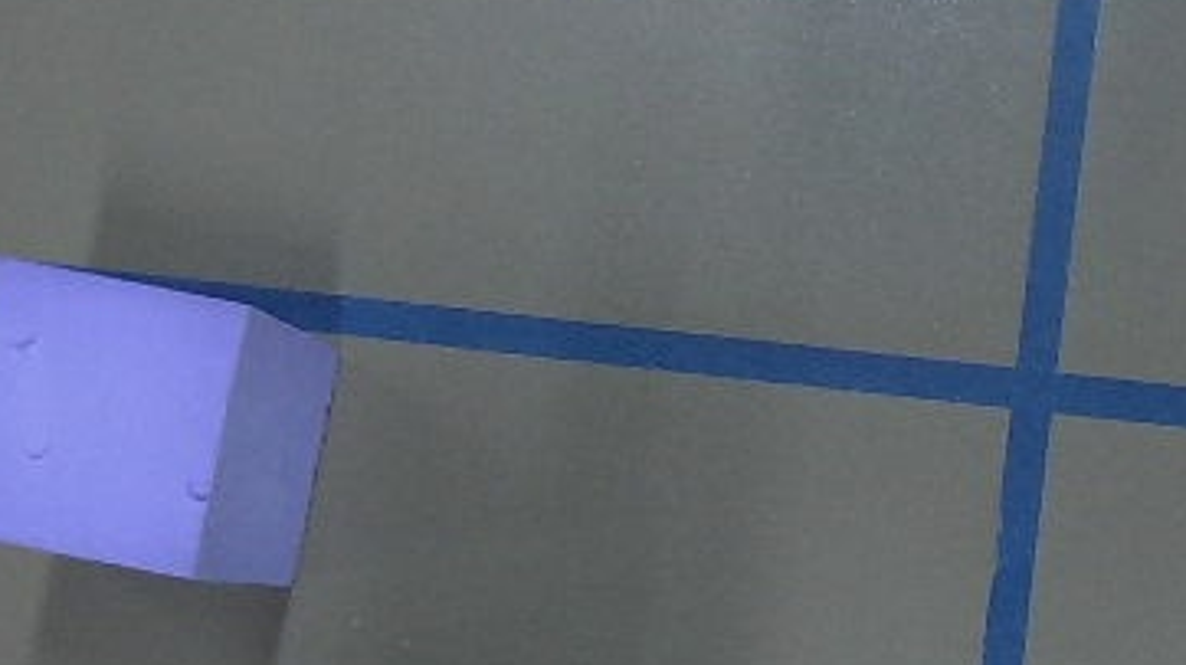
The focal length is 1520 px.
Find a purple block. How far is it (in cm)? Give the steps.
Pixel: (135, 427)
Opposite edges: (106, 562), (161, 289)
Apparent size = √((161 - 106)² + (562 - 289)²) = 278 px
True size ≈ 6.0 cm
Distance from the camera = focal length × true size / apparent size = 1520 × 6.0 / 278 = 32.8 cm
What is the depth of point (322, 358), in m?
0.37
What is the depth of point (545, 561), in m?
0.38
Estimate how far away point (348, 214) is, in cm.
38.7
